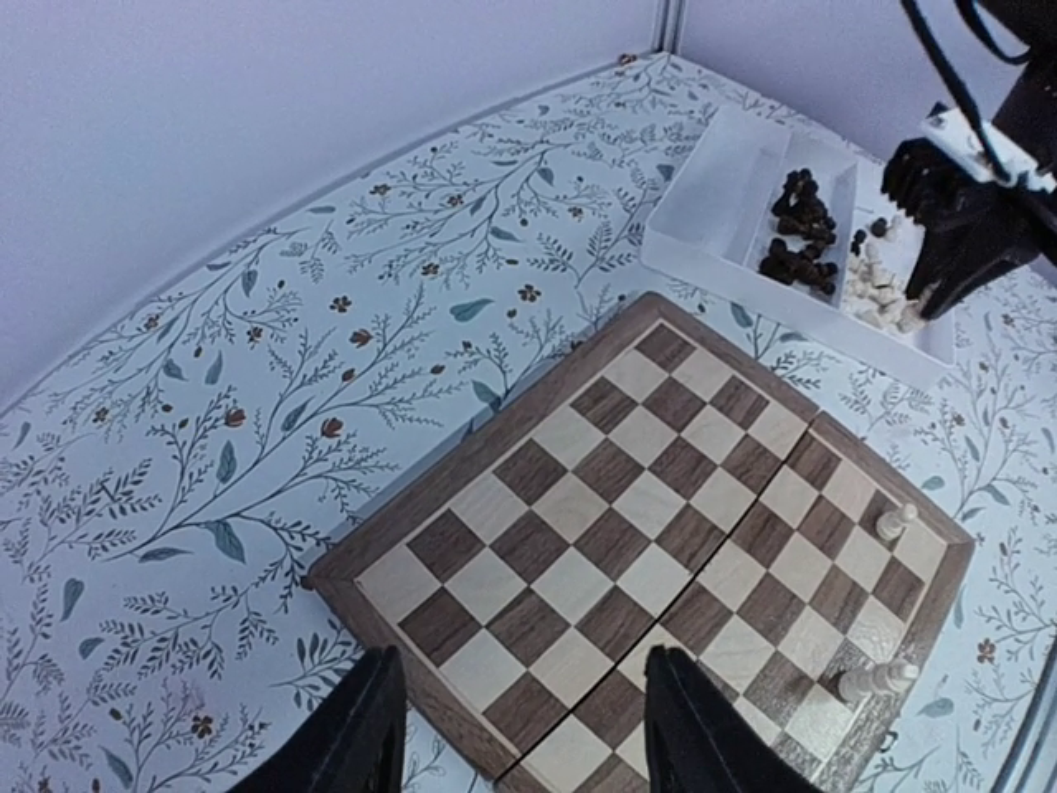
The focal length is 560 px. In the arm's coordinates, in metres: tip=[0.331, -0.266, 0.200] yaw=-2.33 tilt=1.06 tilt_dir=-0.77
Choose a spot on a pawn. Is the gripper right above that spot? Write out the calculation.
Pawn: pixel (889, 527)
Going straight down, the gripper lands at: (519, 710)
Offset right in the image ≈ 0.211 m
Offset up in the image ≈ 0.079 m
Image right, in the arm's axes = (cos(yaw), sin(yaw)) = (cos(-2.33), sin(-2.33)) = (-0.688, -0.725)
Image up, in the arm's axes = (-sin(yaw), cos(yaw)) = (0.725, -0.688)
Move = offset right × image right + offset up × image up = 0.211 × (-0.688, -0.725) + 0.079 × (0.725, -0.688) = (-0.088, -0.207) m
Target = tip + move = (0.331, -0.266) + (-0.088, -0.207) = (0.243, -0.473) m
Length of the move = √((-0.088)² + (-0.207)²) = 0.225 m
Lined up (within 0.02 m)? 0.225 ≥ 0.02, so no
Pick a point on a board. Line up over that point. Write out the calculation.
Board: pixel (663, 496)
Going straight down, the gripper lands at: (519, 710)
Offset right in the image ≈ 0.077 m
Offset up in the image ≈ 0.110 m
Image right, in the arm's axes = (cos(yaw), sin(yaw)) = (cos(-2.33), sin(-2.33)) = (-0.688, -0.725)
Image up, in the arm's axes = (-sin(yaw), cos(yaw)) = (0.725, -0.688)
Move = offset right × image right + offset up × image up = 0.077 × (-0.688, -0.725) + 0.110 × (0.725, -0.688) = (0.027, -0.132) m
Target = tip + move = (0.331, -0.266) + (0.027, -0.132) = (0.358, -0.398) m
Length of the move = √(0.027² + (-0.132)²) = 0.135 m
Lined up already (within 0.02 m)? 0.135 ≥ 0.02, so no
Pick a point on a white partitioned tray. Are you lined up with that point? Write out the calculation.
White partitioned tray: pixel (710, 230)
Going straight down, the gripper lands at: (519, 710)
Offset right in the image ≈ 0.162 m
Offset up in the image ≈ 0.362 m
Image right, in the arm's axes = (cos(yaw), sin(yaw)) = (cos(-2.33), sin(-2.33)) = (-0.688, -0.725)
Image up, in the arm's axes = (-sin(yaw), cos(yaw)) = (0.725, -0.688)
Move = offset right × image right + offset up × image up = 0.162 × (-0.688, -0.725) + 0.362 × (0.725, -0.688) = (0.151, -0.367) m
Target = tip + move = (0.331, -0.266) + (0.151, -0.367) = (0.482, -0.633) m
Length of the move = √(0.151² + (-0.367)²) = 0.397 m
Lined up (within 0.02 m)? 0.397 ≥ 0.02, so no
